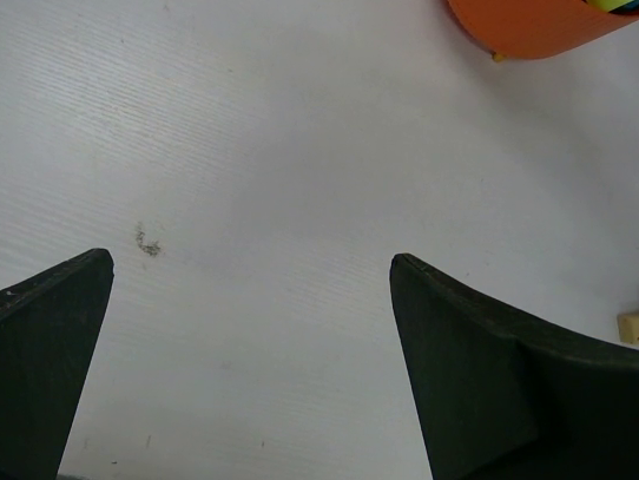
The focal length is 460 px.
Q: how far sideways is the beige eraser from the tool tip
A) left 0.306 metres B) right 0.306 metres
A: B)
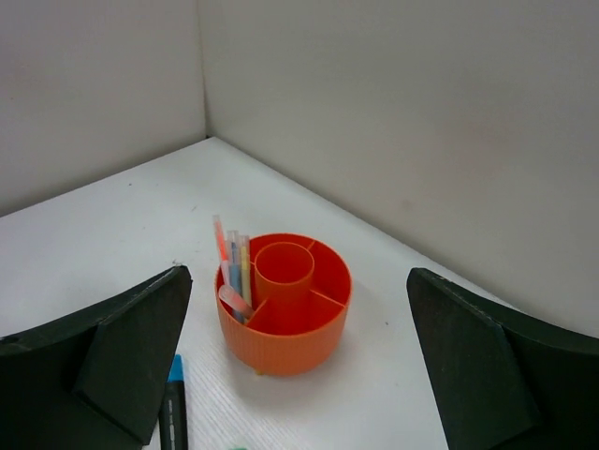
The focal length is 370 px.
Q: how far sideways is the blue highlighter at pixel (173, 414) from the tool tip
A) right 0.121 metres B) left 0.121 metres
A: B)
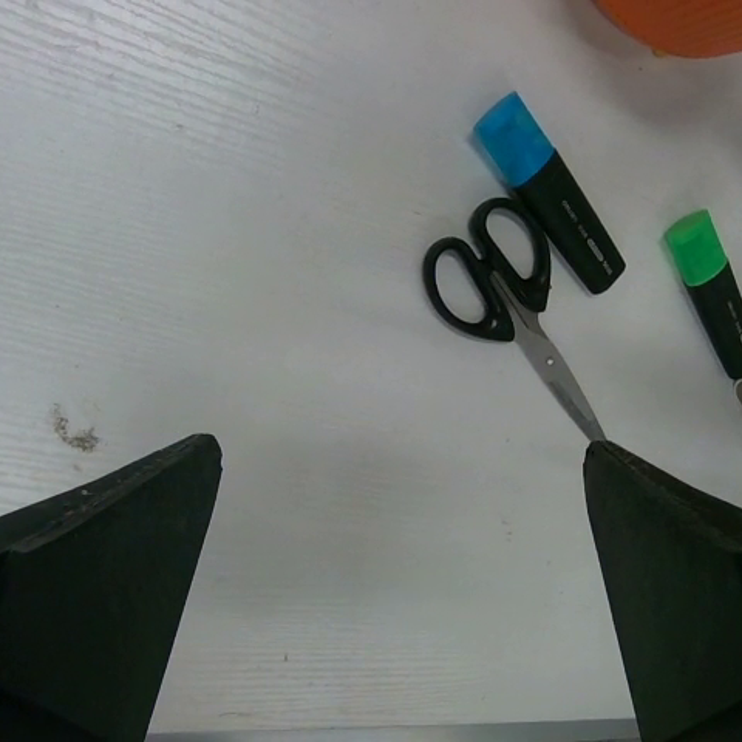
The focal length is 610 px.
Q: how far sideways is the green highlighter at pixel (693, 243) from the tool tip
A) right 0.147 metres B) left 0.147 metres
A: A)
